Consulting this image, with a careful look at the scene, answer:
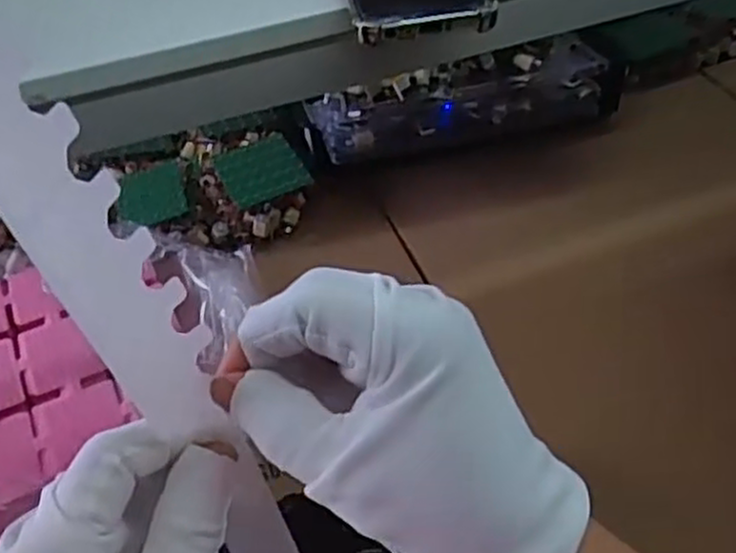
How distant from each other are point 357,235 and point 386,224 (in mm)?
41

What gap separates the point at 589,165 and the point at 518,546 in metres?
0.891

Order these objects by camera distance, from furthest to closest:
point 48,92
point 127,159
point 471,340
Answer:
1. point 127,159
2. point 48,92
3. point 471,340

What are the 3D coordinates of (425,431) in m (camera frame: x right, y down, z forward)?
(0.016, 0.044, 0.212)

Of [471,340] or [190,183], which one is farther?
[190,183]

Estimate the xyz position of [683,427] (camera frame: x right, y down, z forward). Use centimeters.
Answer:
(35.3, 16.9, 83.2)

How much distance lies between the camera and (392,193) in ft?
3.263

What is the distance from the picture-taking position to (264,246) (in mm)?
971

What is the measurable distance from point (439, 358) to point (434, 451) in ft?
0.088

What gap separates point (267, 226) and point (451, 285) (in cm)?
24.9

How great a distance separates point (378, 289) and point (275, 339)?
0.035m

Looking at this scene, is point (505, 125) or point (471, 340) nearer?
point (471, 340)

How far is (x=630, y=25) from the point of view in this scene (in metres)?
1.146

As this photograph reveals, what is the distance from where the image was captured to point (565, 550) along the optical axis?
0.222m

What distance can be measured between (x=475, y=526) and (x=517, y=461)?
0.023 metres

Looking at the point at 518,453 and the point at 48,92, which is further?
the point at 48,92

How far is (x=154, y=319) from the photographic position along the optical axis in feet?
0.703

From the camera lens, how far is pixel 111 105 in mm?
431

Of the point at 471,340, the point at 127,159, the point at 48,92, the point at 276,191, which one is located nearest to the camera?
the point at 471,340

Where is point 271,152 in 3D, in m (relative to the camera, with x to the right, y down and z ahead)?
(-0.135, -0.174, 1.035)

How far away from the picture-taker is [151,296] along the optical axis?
0.210 m

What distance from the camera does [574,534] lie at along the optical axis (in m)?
0.225

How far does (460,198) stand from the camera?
1.028 meters
